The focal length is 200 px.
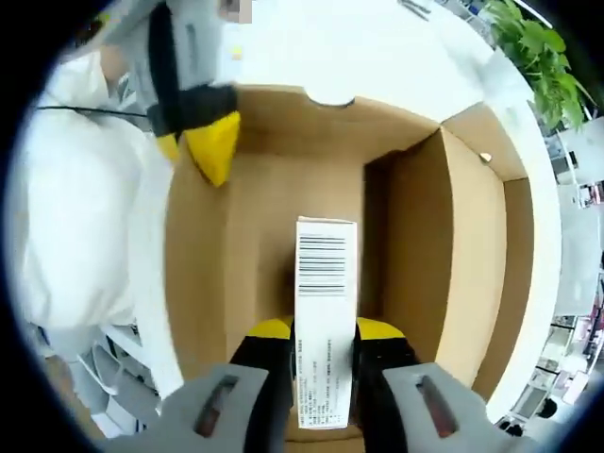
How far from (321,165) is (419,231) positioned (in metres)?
0.105

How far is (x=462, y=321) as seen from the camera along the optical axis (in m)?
0.103

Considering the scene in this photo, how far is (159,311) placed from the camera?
0.485 feet

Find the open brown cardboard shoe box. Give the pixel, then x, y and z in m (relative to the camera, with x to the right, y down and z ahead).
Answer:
(472, 274), at (0.109, 0.031, 0.107)

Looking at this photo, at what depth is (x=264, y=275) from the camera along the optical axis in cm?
16.8

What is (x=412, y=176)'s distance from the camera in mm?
138

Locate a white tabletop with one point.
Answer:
(321, 47)

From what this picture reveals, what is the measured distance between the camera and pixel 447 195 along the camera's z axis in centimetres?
10.2

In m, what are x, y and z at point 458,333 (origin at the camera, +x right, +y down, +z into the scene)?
(0.100, 0.074, 0.101)

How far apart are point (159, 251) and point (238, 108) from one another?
156mm

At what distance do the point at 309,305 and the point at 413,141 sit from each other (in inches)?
5.09

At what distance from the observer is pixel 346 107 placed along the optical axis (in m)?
0.100

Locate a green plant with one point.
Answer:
(538, 52)

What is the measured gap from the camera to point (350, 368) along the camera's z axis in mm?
79

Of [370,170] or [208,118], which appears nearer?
[208,118]

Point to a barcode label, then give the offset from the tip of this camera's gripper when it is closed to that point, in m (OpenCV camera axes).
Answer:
[326, 311], offset (-0.008, -0.020, -0.045)

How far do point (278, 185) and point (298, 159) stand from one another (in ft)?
0.104

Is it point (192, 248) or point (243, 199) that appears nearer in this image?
point (192, 248)

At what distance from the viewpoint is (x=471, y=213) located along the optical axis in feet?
0.353

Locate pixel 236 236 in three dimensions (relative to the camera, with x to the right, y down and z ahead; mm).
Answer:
(-73, 5, 166)

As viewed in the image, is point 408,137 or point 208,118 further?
point 408,137
